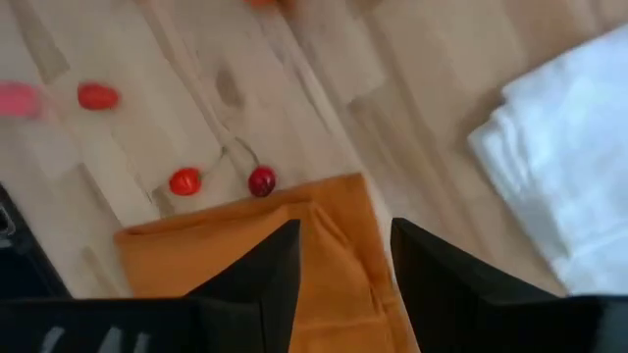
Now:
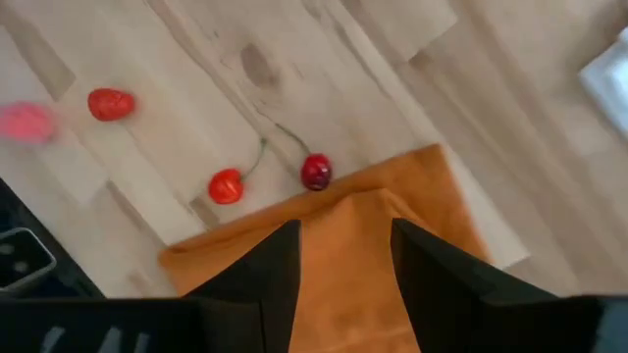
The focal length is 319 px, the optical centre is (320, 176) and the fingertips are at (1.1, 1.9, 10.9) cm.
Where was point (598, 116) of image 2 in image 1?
[478, 170]
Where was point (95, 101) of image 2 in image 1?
[84, 91]
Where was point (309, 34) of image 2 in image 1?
[273, 71]
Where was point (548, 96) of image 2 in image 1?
[444, 149]
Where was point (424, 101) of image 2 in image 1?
[355, 138]
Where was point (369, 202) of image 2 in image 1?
[301, 213]
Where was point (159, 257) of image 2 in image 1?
[114, 237]
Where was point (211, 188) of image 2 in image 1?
[171, 182]
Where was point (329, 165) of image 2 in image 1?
[273, 177]
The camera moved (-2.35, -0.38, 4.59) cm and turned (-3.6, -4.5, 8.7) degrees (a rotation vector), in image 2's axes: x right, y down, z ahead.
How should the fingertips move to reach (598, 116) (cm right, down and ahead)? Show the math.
Same point in image 1: (478, 170)
Lens distortion: small
Corrected for the turn = (478, 170) rotated by (3.6, 4.5, -8.7) degrees = (507, 122)
Parallax in x = 507 − 598 = -91 px
Pixels from centre = 507 − 320 = 187 px
Depth = (focal length × move right − pixels from centre × move ahead) / parallax = (319 × (-2.35) − 187 × 4.59) / (-91) = (-749.65 − 858.33) / (-91) = -1607.98 / (-91) = 17.7 cm
Right of the camera ≈ 15.6 cm
Down from the camera ≈ -3.4 cm
From the fingertips = (right, down, depth) − fingertips = (15.6, -3.4, 17.7) − (1.1, 1.9, 10.9) = (14.5, -5.3, 6.8) cm
Between the fingers? no
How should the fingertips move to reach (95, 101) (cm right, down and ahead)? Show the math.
Same point in image 1: (84, 91)
Lens distortion: small, but there's too little parallax to triangulate reliably
Depth ≈ 21.5 cm
Right of the camera ≈ -15.3 cm
Down from the camera ≈ -5.2 cm
From the fingertips = (right, down, depth) − fingertips = (-15.3, -5.2, 21.5) − (1.1, 1.9, 10.9) = (-16.4, -7.1, 10.6) cm
Between the fingers? no
